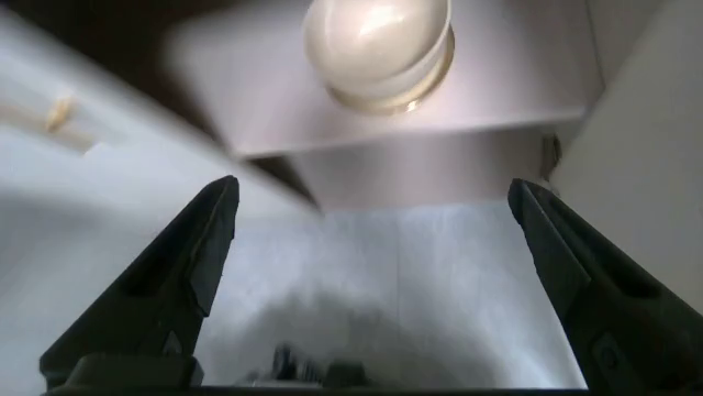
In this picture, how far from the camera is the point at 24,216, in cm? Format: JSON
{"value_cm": 58.9}
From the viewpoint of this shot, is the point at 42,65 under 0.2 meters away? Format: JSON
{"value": false}
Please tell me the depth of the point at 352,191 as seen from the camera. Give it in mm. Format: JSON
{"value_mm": 701}
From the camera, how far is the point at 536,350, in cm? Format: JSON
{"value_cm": 64.3}
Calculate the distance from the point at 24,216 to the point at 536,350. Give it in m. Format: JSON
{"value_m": 0.919}
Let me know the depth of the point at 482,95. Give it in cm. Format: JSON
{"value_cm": 37.9}
